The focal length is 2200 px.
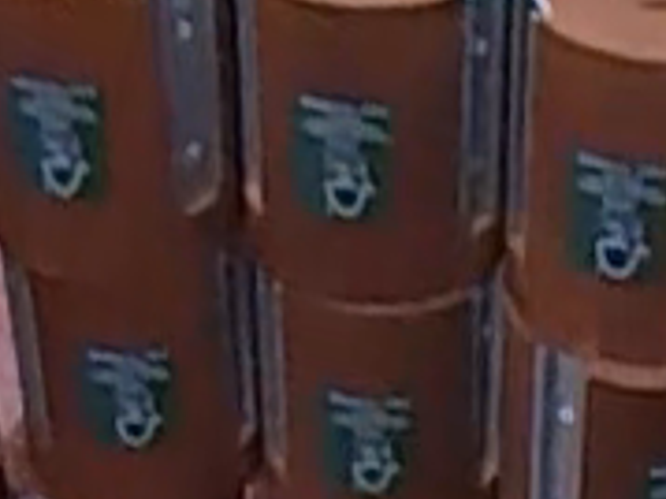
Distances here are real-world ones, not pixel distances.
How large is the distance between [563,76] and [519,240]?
0.059m

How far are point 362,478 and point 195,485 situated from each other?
6.3 centimetres

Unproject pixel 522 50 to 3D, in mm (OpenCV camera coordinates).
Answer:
(48, -51, 565)

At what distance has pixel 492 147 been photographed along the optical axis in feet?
1.943

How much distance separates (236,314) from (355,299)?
0.045 meters

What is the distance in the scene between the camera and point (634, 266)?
57.9cm

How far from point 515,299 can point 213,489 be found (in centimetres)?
13.4

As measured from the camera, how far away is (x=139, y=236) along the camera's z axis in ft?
2.009

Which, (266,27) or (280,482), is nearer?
(266,27)

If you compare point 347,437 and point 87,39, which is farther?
point 347,437

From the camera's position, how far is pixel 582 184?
570mm

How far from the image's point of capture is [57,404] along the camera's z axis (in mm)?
668

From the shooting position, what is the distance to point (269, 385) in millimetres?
666

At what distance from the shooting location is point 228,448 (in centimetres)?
69.0

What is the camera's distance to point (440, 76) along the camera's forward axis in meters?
0.562

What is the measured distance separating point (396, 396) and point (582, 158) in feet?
0.337

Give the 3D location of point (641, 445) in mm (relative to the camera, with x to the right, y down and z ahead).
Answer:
(85, 54, 610)

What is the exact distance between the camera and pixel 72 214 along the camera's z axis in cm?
60.6

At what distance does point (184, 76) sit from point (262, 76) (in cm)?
2.3

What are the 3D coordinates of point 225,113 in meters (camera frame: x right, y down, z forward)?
(-0.030, -0.038, 0.612)
